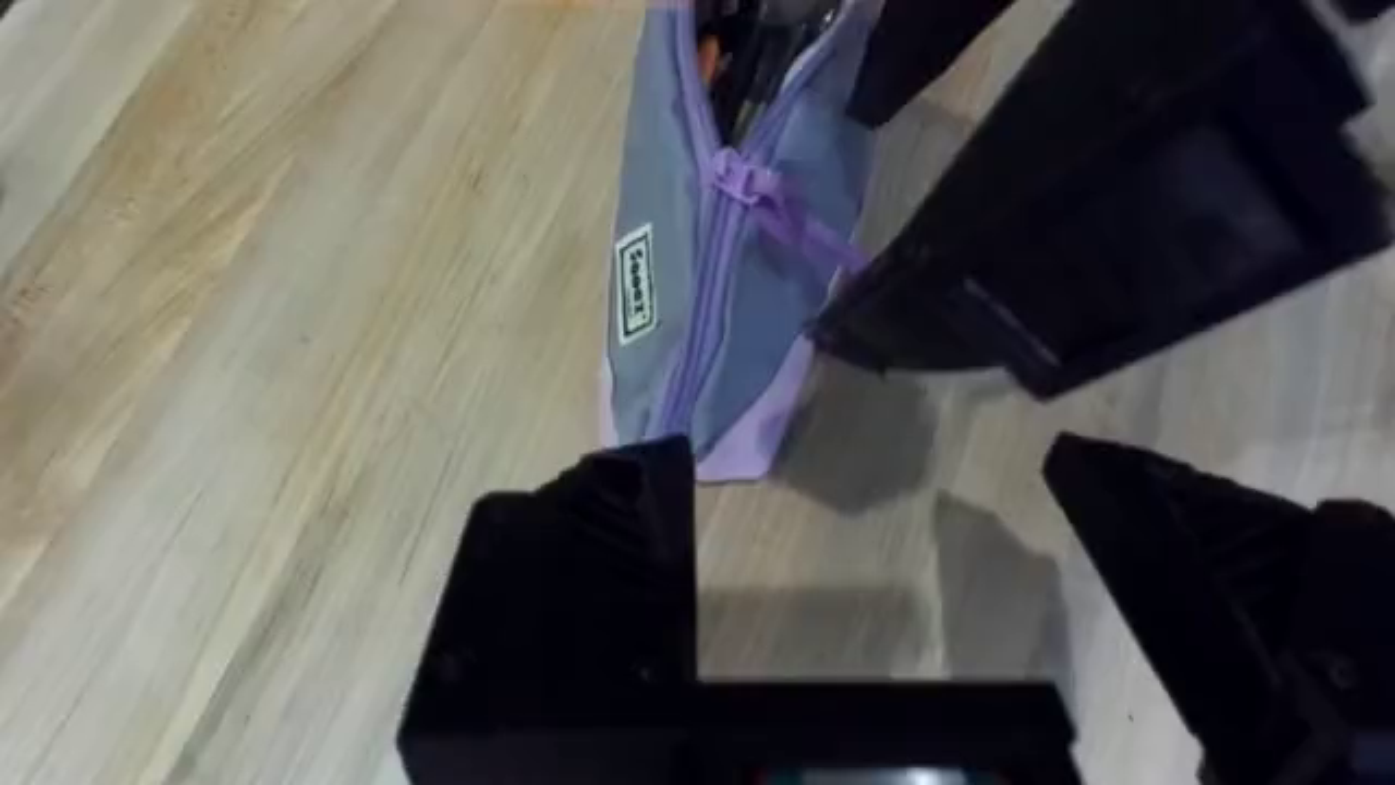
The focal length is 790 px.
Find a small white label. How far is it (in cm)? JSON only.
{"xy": [637, 308], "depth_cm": 27.6}
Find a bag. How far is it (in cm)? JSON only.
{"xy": [733, 254], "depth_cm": 24.5}
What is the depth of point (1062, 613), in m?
0.30
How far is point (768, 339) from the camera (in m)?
0.28
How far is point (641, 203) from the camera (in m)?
0.27
